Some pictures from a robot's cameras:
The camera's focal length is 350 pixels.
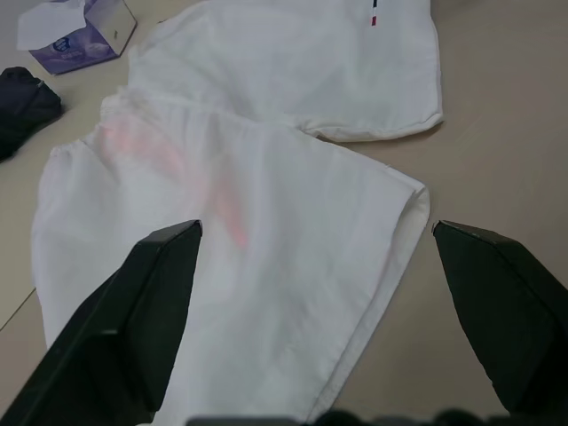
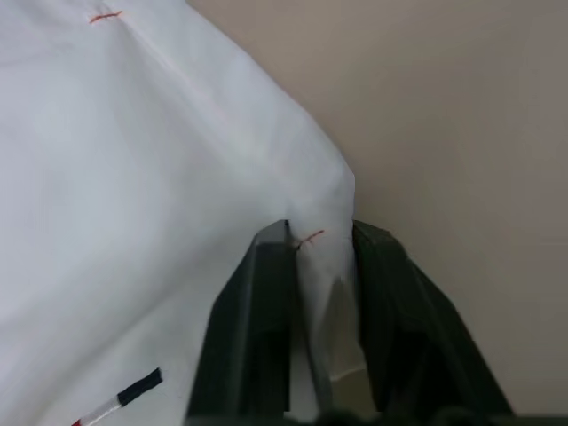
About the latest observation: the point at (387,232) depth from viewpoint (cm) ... 8
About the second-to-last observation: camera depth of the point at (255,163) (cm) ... 26
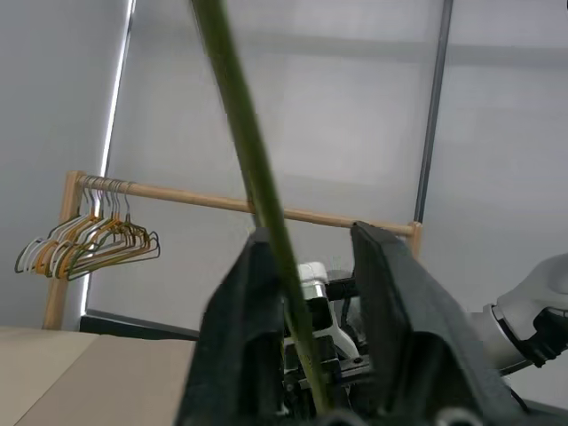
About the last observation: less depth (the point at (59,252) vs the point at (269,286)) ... point at (269,286)
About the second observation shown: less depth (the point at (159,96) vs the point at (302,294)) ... point at (302,294)
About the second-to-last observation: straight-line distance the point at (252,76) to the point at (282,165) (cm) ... 3
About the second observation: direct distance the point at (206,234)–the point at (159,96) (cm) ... 5
